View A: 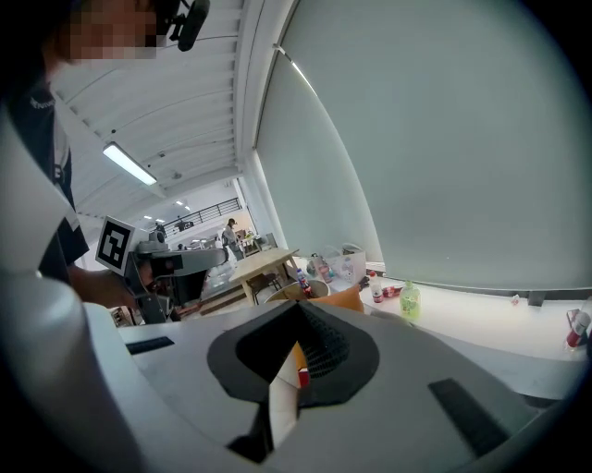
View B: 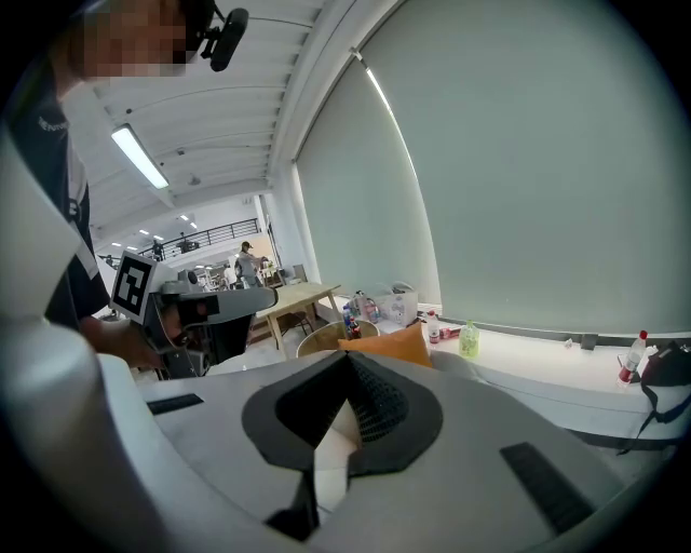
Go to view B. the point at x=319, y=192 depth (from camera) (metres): 1.83
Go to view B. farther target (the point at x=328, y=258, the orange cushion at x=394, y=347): point at x=328, y=258
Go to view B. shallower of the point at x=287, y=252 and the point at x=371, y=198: point at x=371, y=198
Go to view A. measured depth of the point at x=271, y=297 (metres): 1.29
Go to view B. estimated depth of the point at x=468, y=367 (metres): 0.60
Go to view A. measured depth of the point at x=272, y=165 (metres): 1.90
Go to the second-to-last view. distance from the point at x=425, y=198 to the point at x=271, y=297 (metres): 1.39
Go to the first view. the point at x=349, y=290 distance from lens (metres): 0.63
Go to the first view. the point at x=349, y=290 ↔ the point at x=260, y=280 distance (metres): 1.49
